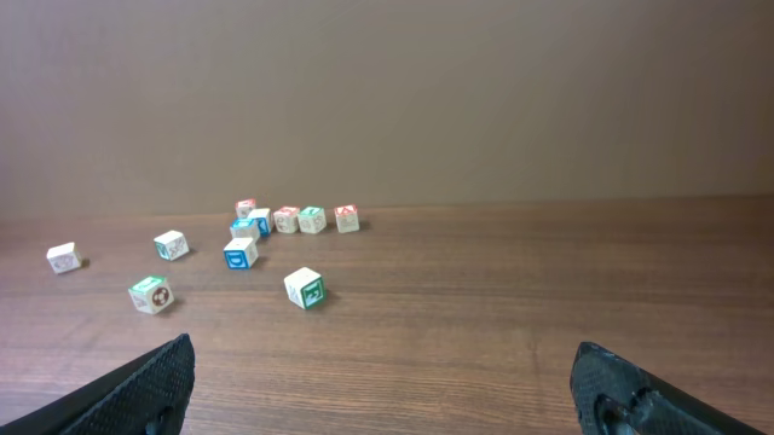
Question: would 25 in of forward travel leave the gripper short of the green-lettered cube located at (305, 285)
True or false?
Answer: False.

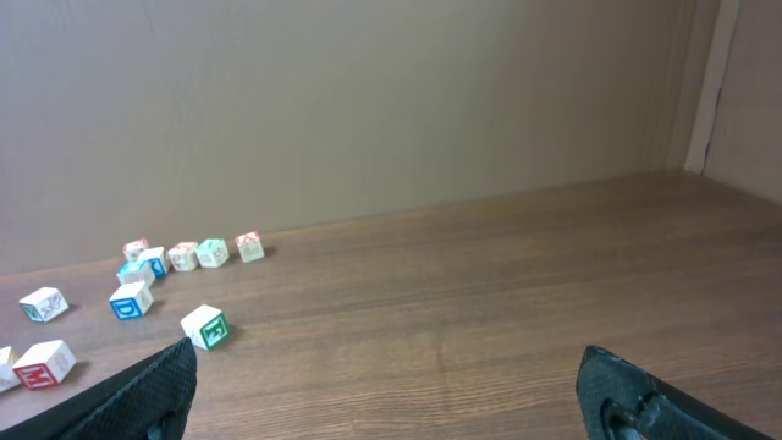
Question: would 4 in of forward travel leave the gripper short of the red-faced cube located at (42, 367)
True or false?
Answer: True.

